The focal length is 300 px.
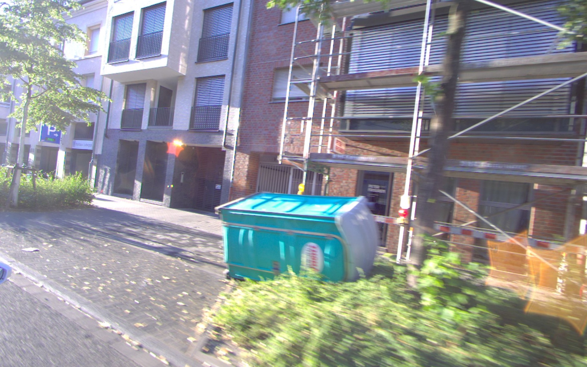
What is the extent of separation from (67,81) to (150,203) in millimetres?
6506

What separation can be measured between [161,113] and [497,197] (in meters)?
14.3

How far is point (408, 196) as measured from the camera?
28.0 ft

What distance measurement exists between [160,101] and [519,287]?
1574cm

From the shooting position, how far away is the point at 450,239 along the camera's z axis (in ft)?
26.7

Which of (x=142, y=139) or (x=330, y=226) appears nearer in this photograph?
(x=330, y=226)

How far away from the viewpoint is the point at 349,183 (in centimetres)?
941

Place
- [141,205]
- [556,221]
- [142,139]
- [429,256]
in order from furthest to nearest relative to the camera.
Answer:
[142,139] > [141,205] > [556,221] > [429,256]

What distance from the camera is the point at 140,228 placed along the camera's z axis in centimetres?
800

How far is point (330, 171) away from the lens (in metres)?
9.26

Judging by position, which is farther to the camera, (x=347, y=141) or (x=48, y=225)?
(x=347, y=141)

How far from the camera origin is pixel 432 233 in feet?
10.7

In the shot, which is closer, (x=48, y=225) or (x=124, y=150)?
(x=48, y=225)

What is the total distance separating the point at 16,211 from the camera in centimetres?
828

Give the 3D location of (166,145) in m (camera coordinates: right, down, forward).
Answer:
(-6.20, -2.14, 14.61)

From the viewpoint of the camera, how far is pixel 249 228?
14.6ft

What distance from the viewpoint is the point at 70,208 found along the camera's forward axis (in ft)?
32.4

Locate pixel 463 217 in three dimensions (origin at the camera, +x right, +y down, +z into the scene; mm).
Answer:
(4393, 656, 7871)

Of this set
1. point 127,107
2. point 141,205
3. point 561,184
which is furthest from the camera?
point 127,107

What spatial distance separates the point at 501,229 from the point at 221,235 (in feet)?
24.6

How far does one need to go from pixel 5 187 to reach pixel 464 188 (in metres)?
12.8

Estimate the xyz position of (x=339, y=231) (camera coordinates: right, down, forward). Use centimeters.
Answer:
(56, 49, 378)

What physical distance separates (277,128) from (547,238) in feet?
26.6
